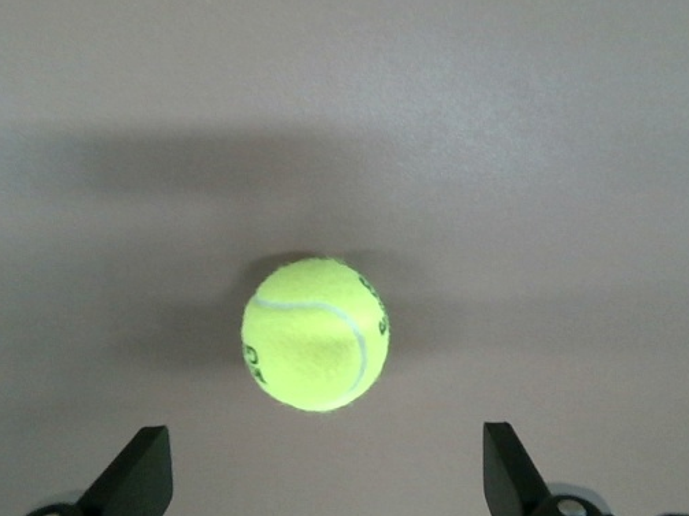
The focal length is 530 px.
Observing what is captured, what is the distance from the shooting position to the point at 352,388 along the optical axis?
0.228 metres

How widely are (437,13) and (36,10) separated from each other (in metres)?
0.183

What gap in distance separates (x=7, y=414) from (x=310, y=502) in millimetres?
167

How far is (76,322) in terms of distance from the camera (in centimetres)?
27.2

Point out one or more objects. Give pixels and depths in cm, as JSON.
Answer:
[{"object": "tennis ball", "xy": [317, 334], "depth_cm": 21.8}]

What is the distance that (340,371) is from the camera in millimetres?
221

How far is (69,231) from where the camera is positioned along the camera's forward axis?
0.860 ft

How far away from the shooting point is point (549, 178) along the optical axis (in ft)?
0.854

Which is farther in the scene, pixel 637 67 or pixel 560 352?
pixel 560 352

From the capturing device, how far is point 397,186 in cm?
26.0

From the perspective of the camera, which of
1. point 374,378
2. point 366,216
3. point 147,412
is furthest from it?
point 147,412

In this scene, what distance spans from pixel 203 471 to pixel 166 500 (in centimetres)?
15.4

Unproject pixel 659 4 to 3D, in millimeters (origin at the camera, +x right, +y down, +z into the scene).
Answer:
(151, -122, 243)

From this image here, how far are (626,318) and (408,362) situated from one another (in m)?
0.119

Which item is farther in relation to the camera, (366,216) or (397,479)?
(397,479)

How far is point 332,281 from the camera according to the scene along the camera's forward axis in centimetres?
23.1

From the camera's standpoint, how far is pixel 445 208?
10.36 inches

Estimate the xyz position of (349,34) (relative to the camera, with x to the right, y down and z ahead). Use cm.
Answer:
(0.3, -10.5, 24.4)
